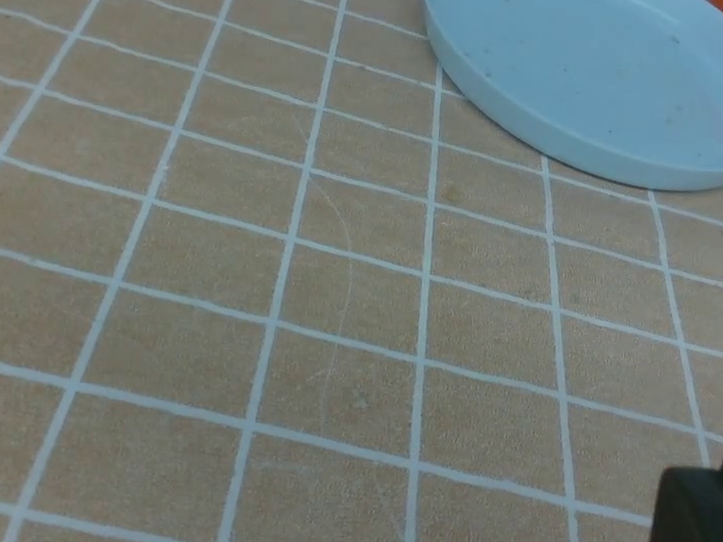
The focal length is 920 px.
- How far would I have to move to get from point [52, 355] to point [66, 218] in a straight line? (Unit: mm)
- Approx. 55 mm
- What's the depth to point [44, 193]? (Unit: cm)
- Approx. 29.5 cm
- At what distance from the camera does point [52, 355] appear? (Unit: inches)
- Approx. 10.0 in
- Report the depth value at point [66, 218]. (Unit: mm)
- Approx. 290 mm
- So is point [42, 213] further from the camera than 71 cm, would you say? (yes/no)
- No
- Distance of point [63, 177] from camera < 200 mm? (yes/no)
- No
